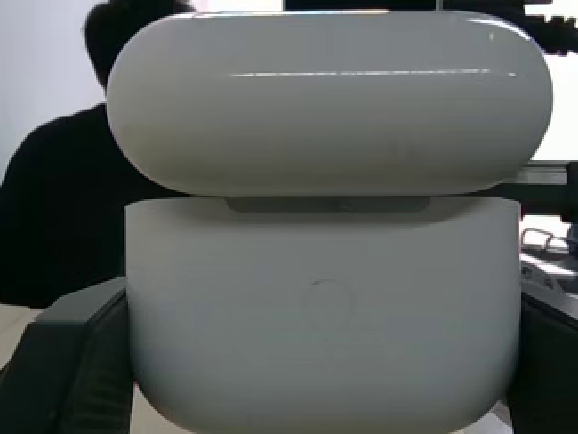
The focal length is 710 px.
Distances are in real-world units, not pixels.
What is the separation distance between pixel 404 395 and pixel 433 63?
0.128 ft

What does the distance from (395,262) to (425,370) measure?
0.01m

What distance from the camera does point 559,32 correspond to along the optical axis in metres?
0.20

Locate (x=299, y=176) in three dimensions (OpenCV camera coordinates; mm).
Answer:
(1, -4, 79)

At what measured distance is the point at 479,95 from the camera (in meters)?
0.07

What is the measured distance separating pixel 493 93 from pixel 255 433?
0.163 ft

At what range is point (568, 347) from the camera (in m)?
0.08

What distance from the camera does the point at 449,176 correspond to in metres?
0.08

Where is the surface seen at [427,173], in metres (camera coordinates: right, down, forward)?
(0.015, -0.005, 0.078)

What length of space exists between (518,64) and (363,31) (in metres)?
0.02

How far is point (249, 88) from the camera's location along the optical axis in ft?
0.25

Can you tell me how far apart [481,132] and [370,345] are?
2.8 cm

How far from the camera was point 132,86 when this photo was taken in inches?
3.04

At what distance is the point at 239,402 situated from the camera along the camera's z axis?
8.5 centimetres

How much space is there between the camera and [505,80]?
0.249 feet

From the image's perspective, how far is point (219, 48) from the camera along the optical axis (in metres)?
0.08

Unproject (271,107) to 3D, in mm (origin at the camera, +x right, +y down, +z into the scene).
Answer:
(-2, -12, 76)

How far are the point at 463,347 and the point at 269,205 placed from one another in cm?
2.9
